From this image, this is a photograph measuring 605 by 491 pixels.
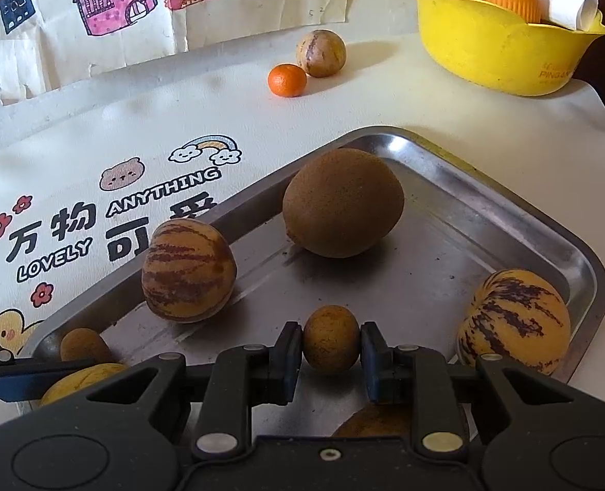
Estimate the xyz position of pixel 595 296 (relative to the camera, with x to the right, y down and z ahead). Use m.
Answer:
(0.162, 0.029, 0.167)

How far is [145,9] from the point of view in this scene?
29.0 centimetres

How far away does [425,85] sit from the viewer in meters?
0.334

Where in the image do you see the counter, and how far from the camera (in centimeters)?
[506, 133], 28.5 centimeters

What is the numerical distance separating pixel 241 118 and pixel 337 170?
0.152 meters

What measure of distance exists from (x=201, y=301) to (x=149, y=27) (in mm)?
286

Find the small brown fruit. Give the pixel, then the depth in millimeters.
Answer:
(332, 346), 129 millimeters

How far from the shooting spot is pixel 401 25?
1.328ft

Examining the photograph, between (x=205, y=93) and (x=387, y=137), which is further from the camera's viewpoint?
(x=205, y=93)

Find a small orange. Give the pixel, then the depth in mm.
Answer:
(286, 80), 314 mm

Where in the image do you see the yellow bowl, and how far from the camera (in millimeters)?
(496, 45), 264 millimeters

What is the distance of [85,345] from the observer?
6.55 inches

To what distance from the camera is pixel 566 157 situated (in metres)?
0.265

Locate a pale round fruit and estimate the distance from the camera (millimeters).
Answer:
[321, 45], 327 millimeters

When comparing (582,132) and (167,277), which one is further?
(582,132)

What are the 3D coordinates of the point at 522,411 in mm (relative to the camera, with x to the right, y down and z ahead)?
(41, 32, 60)

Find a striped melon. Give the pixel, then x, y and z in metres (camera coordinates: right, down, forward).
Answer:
[188,277], at (-0.051, 0.014, 0.167)

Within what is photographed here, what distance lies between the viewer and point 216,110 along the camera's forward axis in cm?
32.4

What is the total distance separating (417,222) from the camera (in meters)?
0.230

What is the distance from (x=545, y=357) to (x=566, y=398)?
0.080 meters

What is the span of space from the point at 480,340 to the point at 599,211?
18.7 cm

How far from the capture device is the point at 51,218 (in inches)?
9.99
